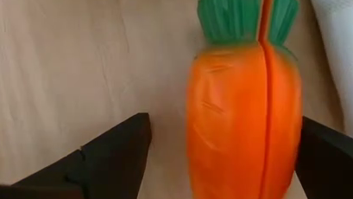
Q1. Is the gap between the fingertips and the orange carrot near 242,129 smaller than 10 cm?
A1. Yes.

